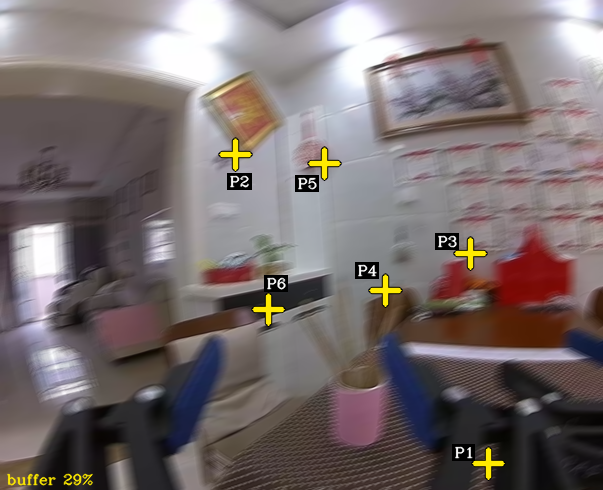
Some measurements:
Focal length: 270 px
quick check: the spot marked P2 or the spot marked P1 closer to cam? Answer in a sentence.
The spot marked P1 is closer to the camera.
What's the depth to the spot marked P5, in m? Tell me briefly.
Looks like 1.78 m.
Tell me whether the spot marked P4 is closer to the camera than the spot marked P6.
No.
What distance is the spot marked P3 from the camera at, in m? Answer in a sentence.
I'd say 1.22 m.
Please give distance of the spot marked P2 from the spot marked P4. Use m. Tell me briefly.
roughly 1.24 m
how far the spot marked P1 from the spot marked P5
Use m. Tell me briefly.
Approximately 1.79 m.
